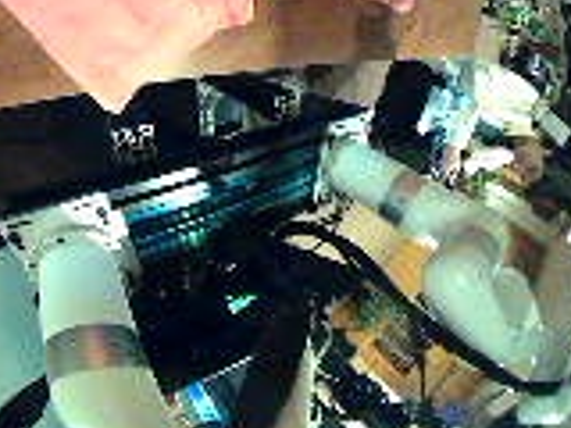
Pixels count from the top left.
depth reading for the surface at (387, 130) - 89.0 centimetres
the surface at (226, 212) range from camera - 40.6 centimetres
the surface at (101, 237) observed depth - 27.1 centimetres
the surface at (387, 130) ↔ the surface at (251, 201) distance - 66.4 centimetres
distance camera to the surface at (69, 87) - 13.3 centimetres
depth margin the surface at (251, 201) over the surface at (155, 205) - 11.5 centimetres
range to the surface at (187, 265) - 42.8 centimetres
